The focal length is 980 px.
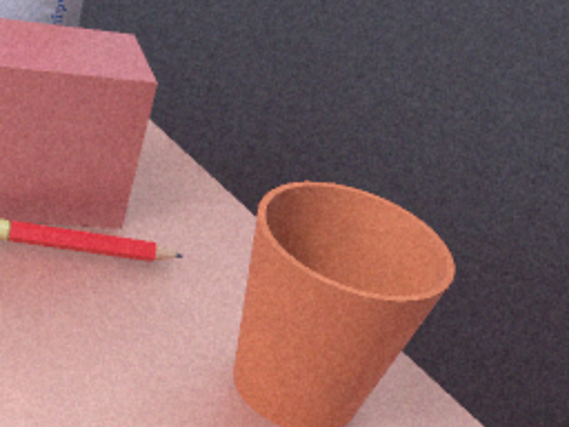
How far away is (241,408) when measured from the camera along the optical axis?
406mm

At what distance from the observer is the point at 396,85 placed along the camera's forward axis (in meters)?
1.03

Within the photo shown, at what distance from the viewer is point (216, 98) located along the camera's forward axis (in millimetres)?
1077

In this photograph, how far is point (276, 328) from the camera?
1.242ft

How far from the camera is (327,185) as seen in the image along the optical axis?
1.374ft
